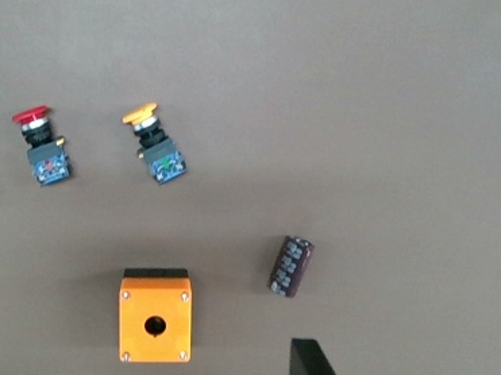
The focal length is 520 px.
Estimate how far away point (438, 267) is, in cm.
59.3
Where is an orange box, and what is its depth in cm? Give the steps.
Pixel: (155, 300)
Edge pixels: (155, 269), (155, 362)
Apparent size = 362 - 269 = 93 px
Physical size ≈ 9.4 cm
Depth = focal length × physical size / apparent size = 520 × 9.4 / 93 = 52.6 cm
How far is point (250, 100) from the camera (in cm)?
56.0
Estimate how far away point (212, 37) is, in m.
0.550
